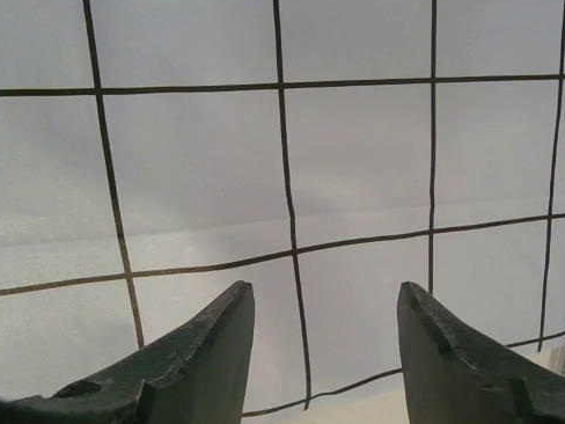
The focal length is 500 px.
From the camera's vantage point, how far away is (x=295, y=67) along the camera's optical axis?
0.239 m

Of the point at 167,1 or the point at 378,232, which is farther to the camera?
the point at 378,232

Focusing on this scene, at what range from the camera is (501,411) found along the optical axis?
59 millimetres

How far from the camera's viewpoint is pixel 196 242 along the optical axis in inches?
9.55

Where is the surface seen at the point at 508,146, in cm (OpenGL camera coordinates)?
(12.9, 3.7, -27.3)

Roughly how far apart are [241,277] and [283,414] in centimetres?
8.3

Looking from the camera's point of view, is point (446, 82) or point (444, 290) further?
point (444, 290)

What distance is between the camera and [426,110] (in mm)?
258

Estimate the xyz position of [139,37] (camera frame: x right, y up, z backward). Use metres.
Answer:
(-0.060, 0.074, -0.222)

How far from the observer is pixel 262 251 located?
0.252m

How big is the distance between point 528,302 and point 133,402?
29.4cm

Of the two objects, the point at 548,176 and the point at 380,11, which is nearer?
the point at 380,11

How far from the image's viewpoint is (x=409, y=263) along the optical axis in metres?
0.273

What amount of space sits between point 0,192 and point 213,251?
92 mm

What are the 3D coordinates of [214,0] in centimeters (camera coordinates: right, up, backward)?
(-2.9, 9.2, -22.6)

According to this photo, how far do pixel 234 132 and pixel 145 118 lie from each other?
0.039m

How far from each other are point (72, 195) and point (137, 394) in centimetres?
17.6

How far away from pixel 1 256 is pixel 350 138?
16.6cm

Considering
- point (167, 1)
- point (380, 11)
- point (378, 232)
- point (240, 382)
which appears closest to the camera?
point (240, 382)

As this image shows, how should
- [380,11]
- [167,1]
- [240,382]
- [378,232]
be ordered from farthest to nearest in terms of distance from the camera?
[378,232] → [380,11] → [167,1] → [240,382]

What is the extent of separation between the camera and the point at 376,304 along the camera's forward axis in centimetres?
27.3

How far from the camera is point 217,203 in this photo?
0.242 m

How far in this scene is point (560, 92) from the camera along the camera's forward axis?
27.4cm
